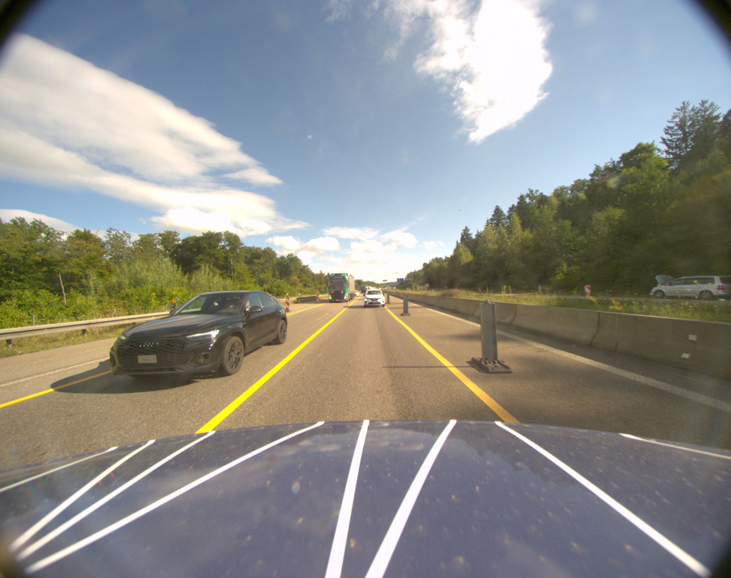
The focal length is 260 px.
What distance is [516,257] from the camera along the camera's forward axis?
45720mm

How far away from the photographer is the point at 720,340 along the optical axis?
4.02 m

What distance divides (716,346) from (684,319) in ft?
4.15

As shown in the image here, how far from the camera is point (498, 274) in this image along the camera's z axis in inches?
2123

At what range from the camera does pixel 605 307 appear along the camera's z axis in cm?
763

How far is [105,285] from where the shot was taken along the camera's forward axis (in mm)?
28742

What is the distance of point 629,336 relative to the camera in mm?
5431

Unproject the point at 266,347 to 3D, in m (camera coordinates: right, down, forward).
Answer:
(-2.54, 1.40, 6.50)

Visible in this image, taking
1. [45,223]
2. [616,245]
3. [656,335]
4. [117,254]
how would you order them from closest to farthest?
[656,335] < [616,245] < [117,254] < [45,223]

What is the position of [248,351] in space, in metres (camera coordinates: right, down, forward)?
(-2.59, 1.29, 5.58)

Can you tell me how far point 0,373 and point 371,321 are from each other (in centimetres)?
1134

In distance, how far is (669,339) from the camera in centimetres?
472

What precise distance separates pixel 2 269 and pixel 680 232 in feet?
228

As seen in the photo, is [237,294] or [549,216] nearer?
[237,294]

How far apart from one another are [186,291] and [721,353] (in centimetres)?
3637

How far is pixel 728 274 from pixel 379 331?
93.3 feet

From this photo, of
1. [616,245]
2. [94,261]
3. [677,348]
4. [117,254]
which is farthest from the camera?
[117,254]

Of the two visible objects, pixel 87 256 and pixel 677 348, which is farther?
pixel 87 256

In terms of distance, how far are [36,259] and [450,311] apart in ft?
158

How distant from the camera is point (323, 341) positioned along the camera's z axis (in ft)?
27.9

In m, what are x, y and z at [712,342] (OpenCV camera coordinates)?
(5.53, 0.81, 4.11)

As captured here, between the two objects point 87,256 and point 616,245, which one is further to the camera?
point 87,256

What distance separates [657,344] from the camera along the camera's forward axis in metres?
4.91
